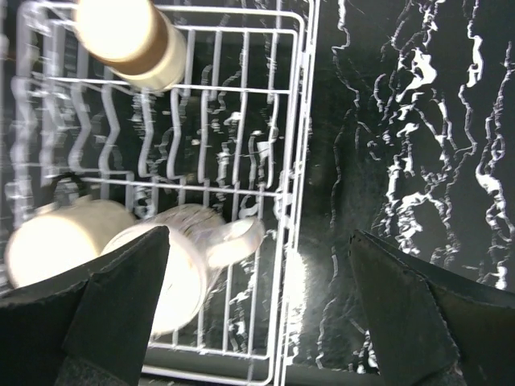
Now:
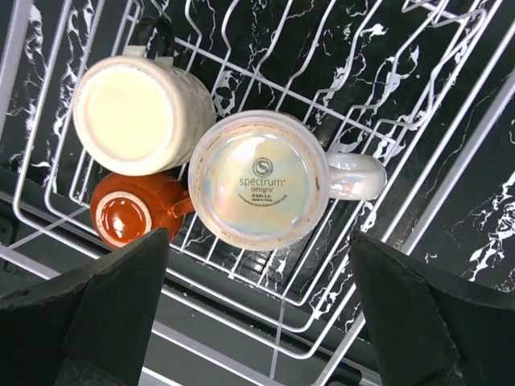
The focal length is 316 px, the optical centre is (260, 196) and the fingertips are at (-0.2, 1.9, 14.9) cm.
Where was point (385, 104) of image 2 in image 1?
[266, 166]
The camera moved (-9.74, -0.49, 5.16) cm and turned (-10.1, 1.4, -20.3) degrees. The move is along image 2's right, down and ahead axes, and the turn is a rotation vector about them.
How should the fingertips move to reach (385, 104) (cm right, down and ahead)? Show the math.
Match in image 1: (266, 166)
Lens distortion: small
With the camera's turn undone = (266, 166) rotated by (10.1, -1.4, 20.3) degrees = (279, 112)
Disparity in x = 279 - 385 = -106 px
Pixels from centre = 279 - 260 = 19 px
Depth = (focal length * move right - pixels from centre * move ahead) / disparity = (316 * (-9.74) - 19 * 5.16) / (-106) = (-3077.84 - 98.04) / (-106) = -3175.88 / (-106) = 30.0 cm
Right of the camera = (x - centre x) * depth / focal length = (385 - 260) * 30.0 / 316 = 11.9 cm
Down from the camera = (y - centre y) * depth / focal length = (104 - 196) * 30.0 / 316 = -8.7 cm
Offset = (right, down, depth) - fingertips = (11.9, -8.7, 30.0) - (-0.2, 1.9, 14.9) = (12.1, -10.6, 15.1) cm
Between the fingers? no
